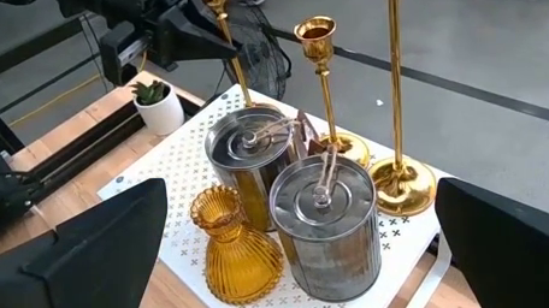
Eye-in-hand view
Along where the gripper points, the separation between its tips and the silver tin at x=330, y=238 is 11.4 cm.
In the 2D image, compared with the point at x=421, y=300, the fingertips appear higher.
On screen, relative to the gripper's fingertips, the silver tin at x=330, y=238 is lower.
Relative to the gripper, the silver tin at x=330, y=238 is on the right.
